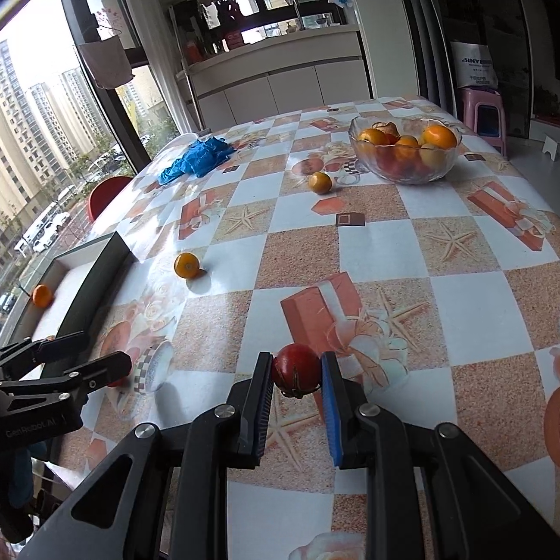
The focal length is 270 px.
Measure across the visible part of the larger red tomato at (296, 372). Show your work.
Real span ≈ 2.4 cm
Edge pixels: (295, 398), (298, 343)
Span in pixels = √((298 - 295)² + (398 - 343)²) = 55 px
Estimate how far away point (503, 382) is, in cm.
10.9
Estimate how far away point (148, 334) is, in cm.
19.9
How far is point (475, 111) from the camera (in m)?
1.001
